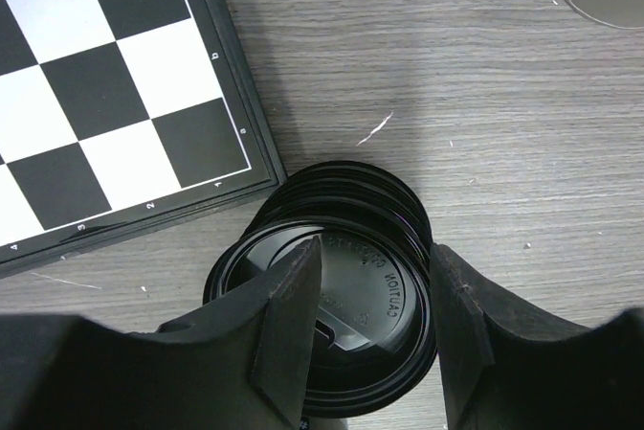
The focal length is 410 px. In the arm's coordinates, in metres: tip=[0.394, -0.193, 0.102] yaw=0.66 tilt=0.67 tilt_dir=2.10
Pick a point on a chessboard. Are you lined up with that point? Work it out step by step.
Chessboard: pixel (125, 144)
Going straight down, the gripper lands at: (370, 241)
Error right in the picture ≈ -0.111 m
Error up in the picture ≈ 0.036 m
Picture right, in the arm's axes = (cos(yaw), sin(yaw)) = (cos(0.66), sin(0.66)) = (0.790, 0.613)
Picture up, in the arm's axes = (-sin(yaw), cos(yaw)) = (-0.613, 0.790)
Move = error right * picture right + error up * picture up = -0.111 * (0.790, 0.613) + 0.036 * (-0.613, 0.790) = (-0.110, -0.040) m
Target = tip + move = (0.394, -0.193) + (-0.110, -0.040) = (0.284, -0.233) m
Distance to move = sqrt((-0.110)^2 + (-0.040)^2) = 0.117 m
Lined up (within 0.02 m)? 0.117 >= 0.02, so no
